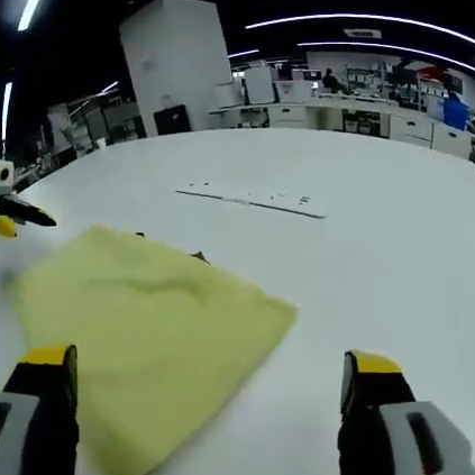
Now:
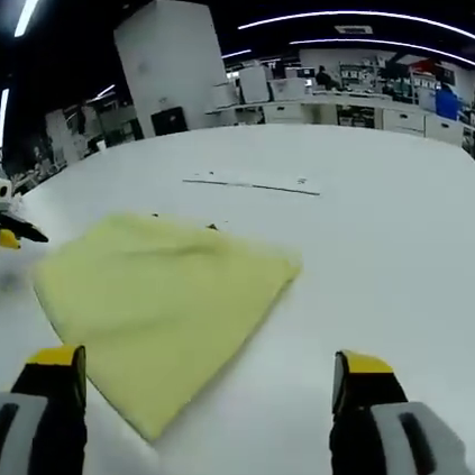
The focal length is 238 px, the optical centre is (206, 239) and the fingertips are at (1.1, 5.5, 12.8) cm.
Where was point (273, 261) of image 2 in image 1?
[266, 306]
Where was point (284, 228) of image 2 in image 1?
[281, 261]
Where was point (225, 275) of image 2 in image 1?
[213, 317]
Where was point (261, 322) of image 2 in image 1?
[254, 368]
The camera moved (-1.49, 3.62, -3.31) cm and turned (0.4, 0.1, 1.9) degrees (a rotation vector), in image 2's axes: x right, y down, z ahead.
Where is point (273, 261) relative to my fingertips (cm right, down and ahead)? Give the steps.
In image 1: (266, 306)
Lens distortion: small
Without the rotation = (266, 306) rotated by (-0.4, -0.1, -1.9) degrees = (268, 306)
Shift in y = 306 - 261 = 45 px
Pixels from centre = 306 - 239 = 67 px
Depth = (focal length * move down - pixels from centre * move ahead) / shift = (238 * 3.62 - 67 * (-3.31)) / 45 = (861.56 - (-221.77)) / 45 = 1083.33 / 45 = 24.1 cm
Right of the camera: about 7.0 cm
Down from the camera: about 2.2 cm
Offset = (right, down, depth) - fingertips = (7.0, 2.2, 24.1) - (1.1, 5.5, 12.8) = (5.9, -3.3, 11.3) cm
Between the fingers? no
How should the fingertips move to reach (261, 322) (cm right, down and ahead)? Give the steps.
In image 1: (254, 368)
Lens distortion: too large to triangulate
Depth by eye: about 18.2 cm
Right of the camera: about 4.5 cm
Down from the camera: about 6.8 cm
Offset = (right, down, depth) - fingertips = (4.5, 6.8, 18.2) - (1.1, 5.5, 12.8) = (3.4, 1.3, 5.4) cm
Between the fingers? no
